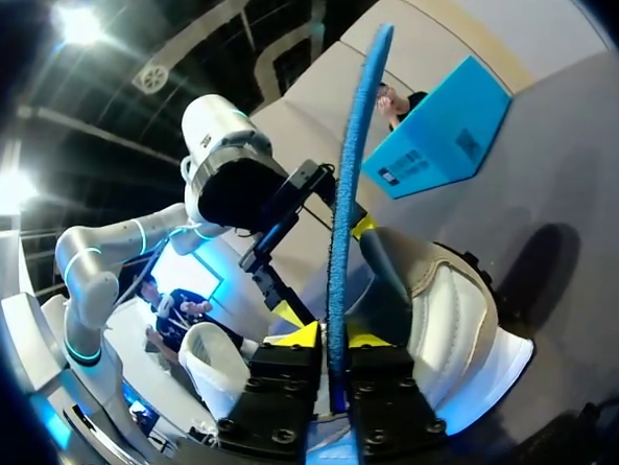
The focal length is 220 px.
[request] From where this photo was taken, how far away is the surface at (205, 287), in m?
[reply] 1.822
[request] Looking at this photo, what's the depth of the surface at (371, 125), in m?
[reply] 1.685
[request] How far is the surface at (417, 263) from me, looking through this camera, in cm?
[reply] 9.3
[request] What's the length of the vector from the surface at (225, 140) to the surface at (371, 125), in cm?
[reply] 178.2
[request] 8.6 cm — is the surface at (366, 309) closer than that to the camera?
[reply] nope
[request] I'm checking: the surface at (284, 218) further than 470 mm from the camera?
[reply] nope
